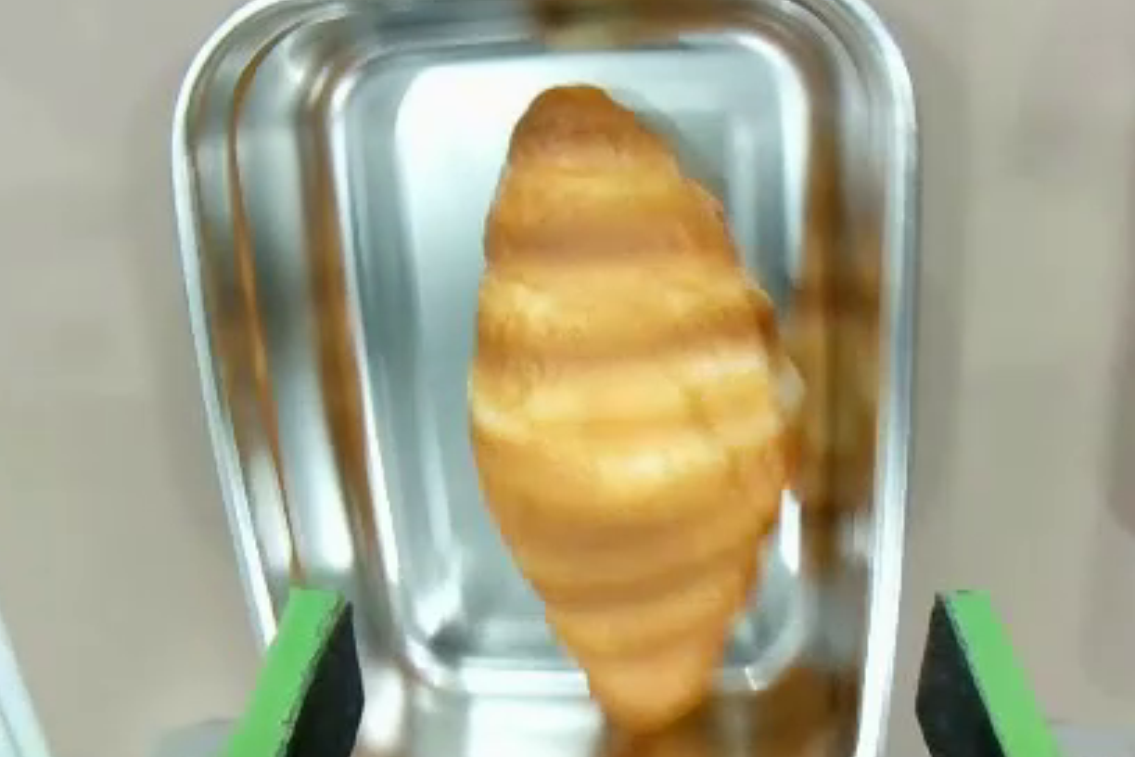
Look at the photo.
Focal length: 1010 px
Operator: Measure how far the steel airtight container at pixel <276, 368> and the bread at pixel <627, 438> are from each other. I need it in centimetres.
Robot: 7.5 centimetres.
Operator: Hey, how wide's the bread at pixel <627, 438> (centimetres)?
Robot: 6.6 centimetres.
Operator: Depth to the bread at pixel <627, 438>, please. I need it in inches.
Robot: 7.2 inches.
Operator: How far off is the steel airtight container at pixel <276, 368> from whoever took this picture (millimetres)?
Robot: 199 millimetres.
